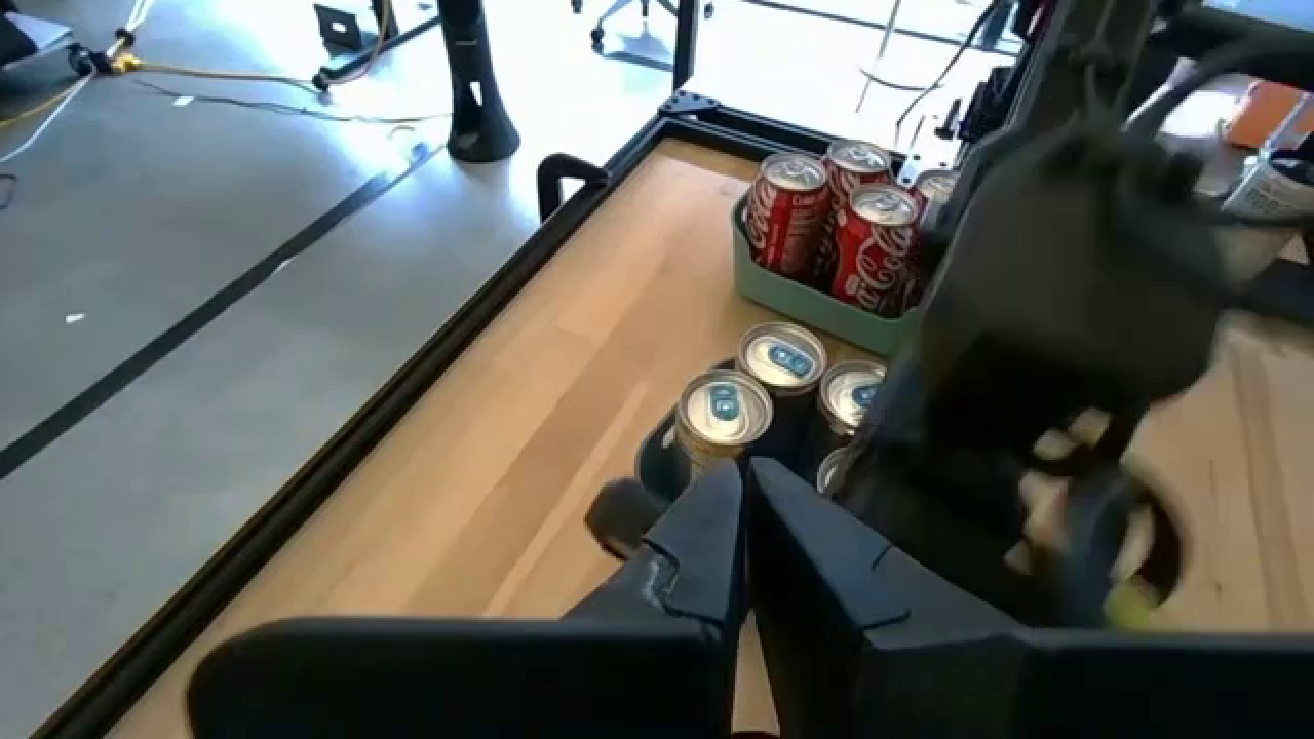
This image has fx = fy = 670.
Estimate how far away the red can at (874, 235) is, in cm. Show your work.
Real size ≈ 10.1 cm
Edges: (867, 308), (880, 186)
Size in pixels = √((880 − 867)² + (308 − 186)²) = 123 px
Distance = focal length × real size / size in pixels = 670 × 10.1 / 123 = 55.0 cm
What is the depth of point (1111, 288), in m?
0.156
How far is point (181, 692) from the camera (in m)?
0.385
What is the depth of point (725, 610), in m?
0.061
